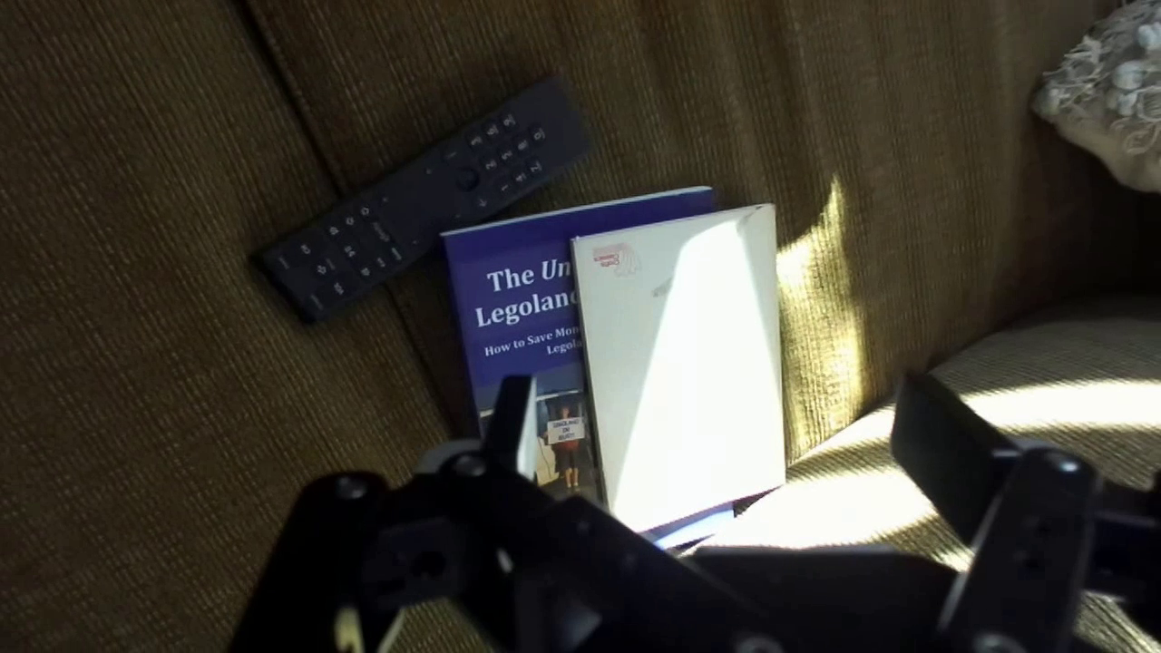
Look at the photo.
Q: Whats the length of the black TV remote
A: 6.8 in
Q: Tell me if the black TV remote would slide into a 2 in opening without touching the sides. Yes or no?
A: Yes
